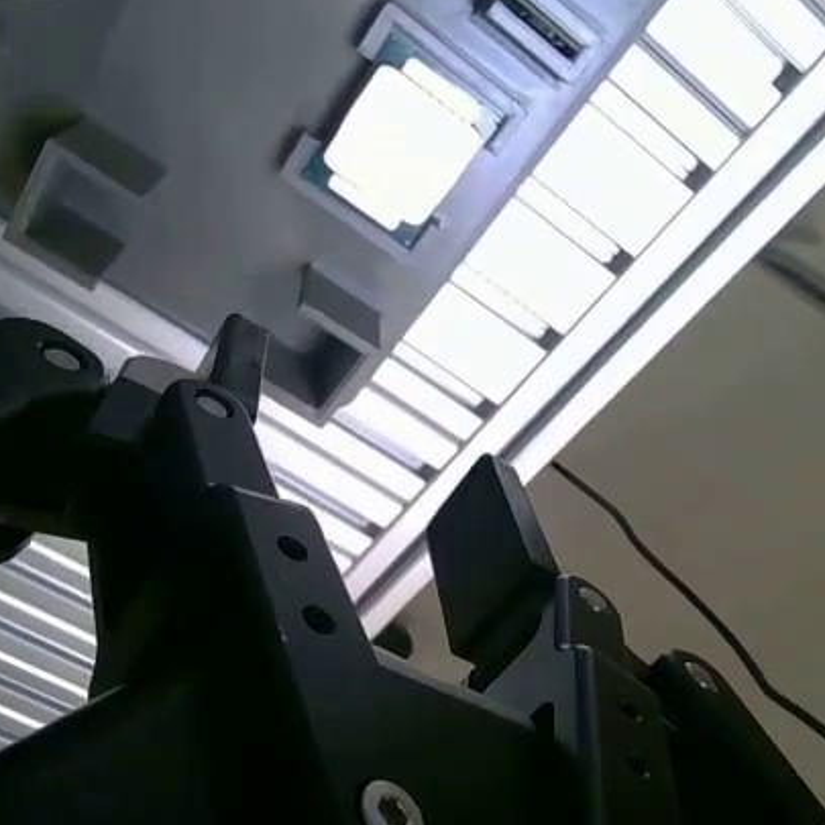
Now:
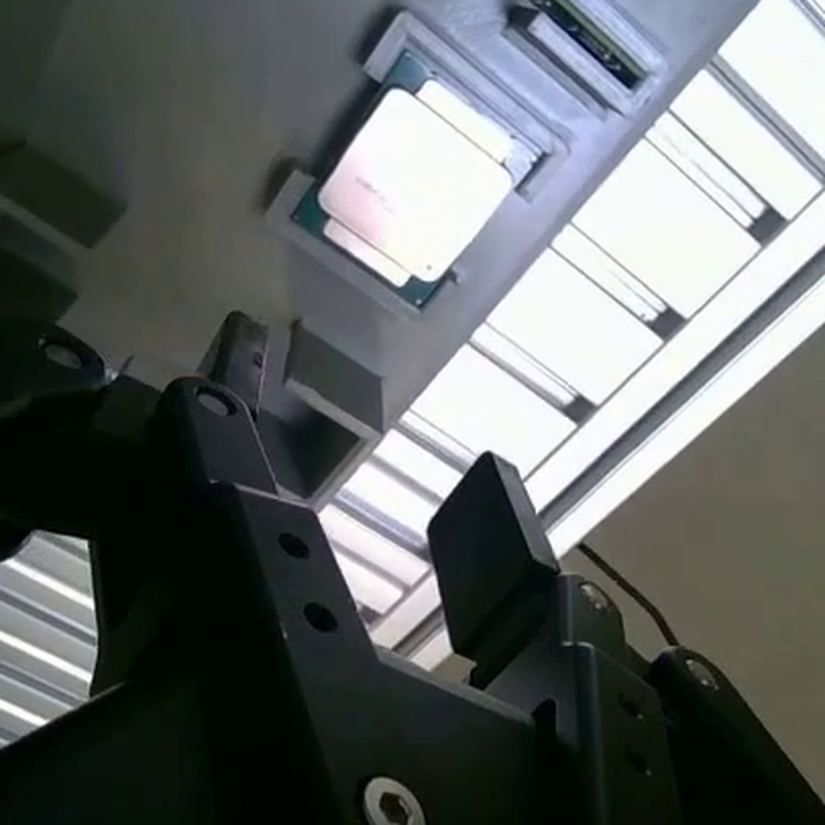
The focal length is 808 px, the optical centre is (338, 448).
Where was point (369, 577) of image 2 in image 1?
[369, 491]
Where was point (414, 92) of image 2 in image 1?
[399, 68]
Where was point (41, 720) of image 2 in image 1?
[88, 634]
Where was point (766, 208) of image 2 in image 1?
[697, 162]
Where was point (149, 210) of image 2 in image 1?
[185, 172]
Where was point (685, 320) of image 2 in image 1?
[633, 259]
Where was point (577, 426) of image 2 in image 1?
[547, 353]
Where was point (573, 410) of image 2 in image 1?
[543, 340]
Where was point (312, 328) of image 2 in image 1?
[320, 270]
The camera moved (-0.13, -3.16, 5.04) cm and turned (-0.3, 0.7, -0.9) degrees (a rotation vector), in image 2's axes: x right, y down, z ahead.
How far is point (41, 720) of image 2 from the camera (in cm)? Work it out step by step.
In image 1: (88, 634)
Lens distortion: small
With the camera's turn undone = (88, 634) rotated by (0.3, -0.7, 0.9) degrees = (75, 626)
Parallax in y = 626 - 720 = -94 px
Pixels from centre = 626 - 448 = 178 px
Depth = (focal length * move down - pixels from centre * move ahead) / parallax = (808 * (-3.16) - 178 * 5.04) / (-94) = (-2553.28 - 897.12) / (-94) = -3450.4 / (-94) = 36.7 cm
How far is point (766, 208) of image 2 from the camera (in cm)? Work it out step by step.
In image 1: (697, 162)
Lens distortion: small
With the camera's turn undone = (697, 162) rotated by (0.3, -0.7, 0.9) degrees = (690, 164)
Parallax in x = 690 - 766 = -76 px
Pixels from centre = 690 - 338 = 352 px
Depth = (focal length * move right - pixels from centre * move ahead) / parallax = (808 * (-0.13) - 352 * 5.04) / (-76) = (-105.04 - 1774.08) / (-76) = -1879.12 / (-76) = 24.7 cm
